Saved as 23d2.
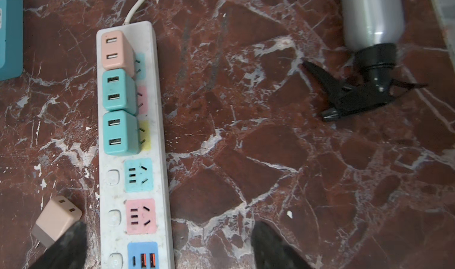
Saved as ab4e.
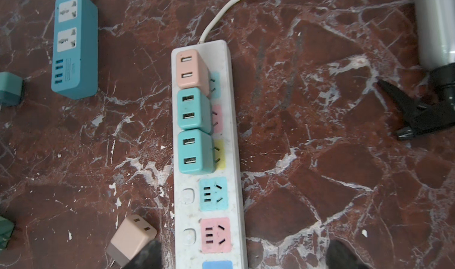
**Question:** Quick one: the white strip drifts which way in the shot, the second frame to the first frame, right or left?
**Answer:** Left

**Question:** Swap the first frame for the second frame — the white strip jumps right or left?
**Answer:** Right

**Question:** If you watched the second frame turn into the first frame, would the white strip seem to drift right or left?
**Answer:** Left

